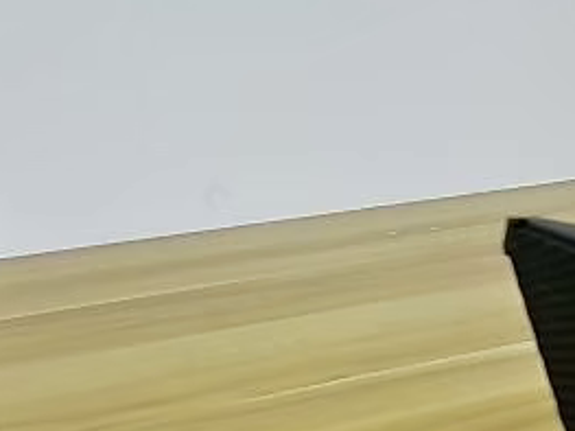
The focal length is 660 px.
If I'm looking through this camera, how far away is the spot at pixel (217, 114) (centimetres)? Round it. 67 centimetres
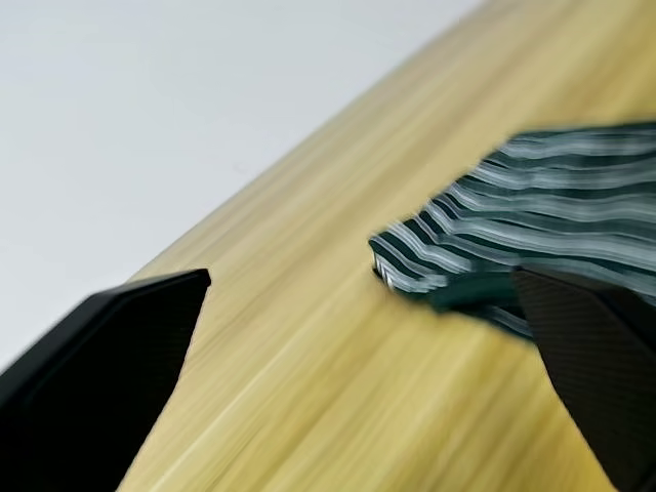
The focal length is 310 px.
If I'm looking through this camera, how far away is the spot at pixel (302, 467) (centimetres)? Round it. 18 centimetres
